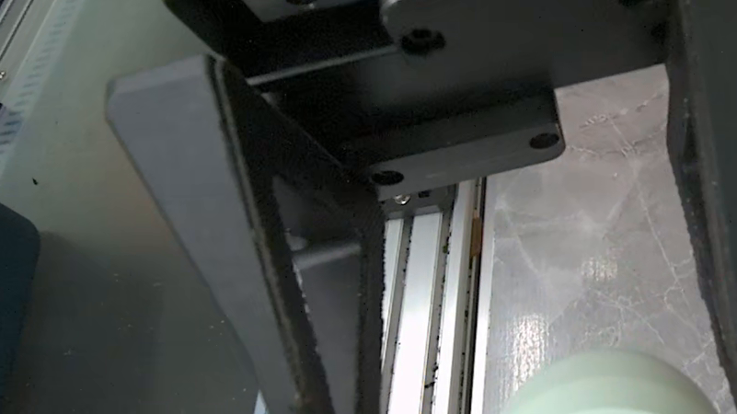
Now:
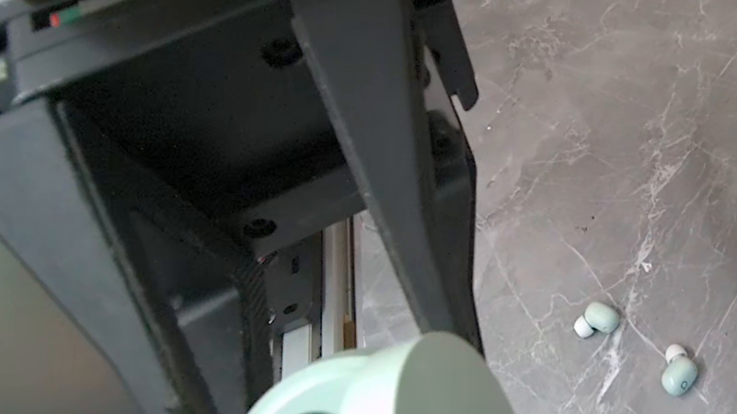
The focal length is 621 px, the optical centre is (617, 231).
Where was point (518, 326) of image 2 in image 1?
[652, 265]
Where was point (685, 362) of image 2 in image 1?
out of view
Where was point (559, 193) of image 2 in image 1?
hidden
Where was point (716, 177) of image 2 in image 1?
out of view
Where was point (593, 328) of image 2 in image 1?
hidden
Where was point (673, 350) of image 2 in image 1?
out of view
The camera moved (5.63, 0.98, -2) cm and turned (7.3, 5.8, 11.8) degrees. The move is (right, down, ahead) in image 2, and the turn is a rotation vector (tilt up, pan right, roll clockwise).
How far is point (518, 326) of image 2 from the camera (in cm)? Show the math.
Match in image 1: (652, 265)
Lens distortion: small
Corrected for the turn = (652, 265) rotated by (-7.3, -5.8, -11.8) degrees = (604, 343)
Parallax in x = 604 - 518 = 86 px
Pixels from centre = 604 - 617 = -13 px
Depth = (focal length · move right - pixels from centre · move ahead) / parallax = (621 · 5.63 - (-13) · (-2)) / 86 = (3496.23 - 26) / 86 = 3470.23 / 86 = 40.4 cm
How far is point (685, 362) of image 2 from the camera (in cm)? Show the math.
Match in image 1: out of view, so can't triangulate
Depth ≈ 34.6 cm
